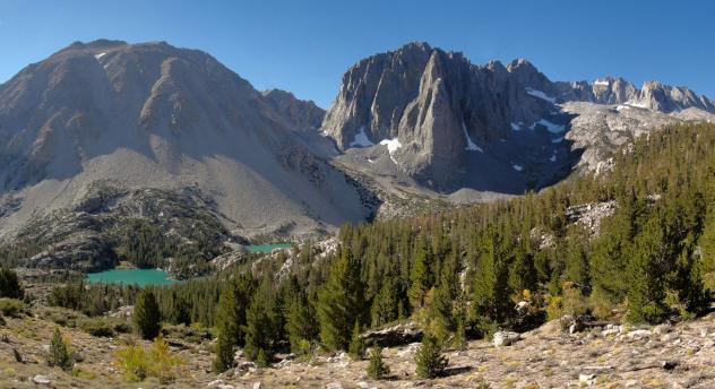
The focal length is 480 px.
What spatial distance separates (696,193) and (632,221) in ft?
64.7

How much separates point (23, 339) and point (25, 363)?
40.1 ft

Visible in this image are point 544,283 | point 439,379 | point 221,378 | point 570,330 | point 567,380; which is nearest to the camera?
point 567,380

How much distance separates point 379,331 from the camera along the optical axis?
41.8 meters

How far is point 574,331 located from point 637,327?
346 centimetres

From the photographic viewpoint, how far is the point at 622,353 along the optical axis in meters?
20.6

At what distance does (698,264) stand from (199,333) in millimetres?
60942

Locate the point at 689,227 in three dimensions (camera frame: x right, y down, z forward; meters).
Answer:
(46.37, 4.66, 66.88)

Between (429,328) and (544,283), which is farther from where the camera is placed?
(544,283)

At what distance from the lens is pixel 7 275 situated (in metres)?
74.6

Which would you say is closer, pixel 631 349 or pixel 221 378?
pixel 631 349

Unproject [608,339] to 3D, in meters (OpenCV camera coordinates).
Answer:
(12.48, 7.24, 23.84)

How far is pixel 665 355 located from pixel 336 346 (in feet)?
82.8

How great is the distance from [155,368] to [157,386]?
12.7 m

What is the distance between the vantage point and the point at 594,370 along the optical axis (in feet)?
61.4

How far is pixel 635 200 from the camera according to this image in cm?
7731

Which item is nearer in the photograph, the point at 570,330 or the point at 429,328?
the point at 570,330

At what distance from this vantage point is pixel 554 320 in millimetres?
30719

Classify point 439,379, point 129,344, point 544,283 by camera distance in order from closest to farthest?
point 439,379 < point 129,344 < point 544,283

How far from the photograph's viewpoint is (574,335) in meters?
26.5

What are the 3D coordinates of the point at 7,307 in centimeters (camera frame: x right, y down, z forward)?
(-3281, 1055, 4488)

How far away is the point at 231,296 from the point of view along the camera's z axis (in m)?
50.6

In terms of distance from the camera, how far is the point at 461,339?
1186 inches
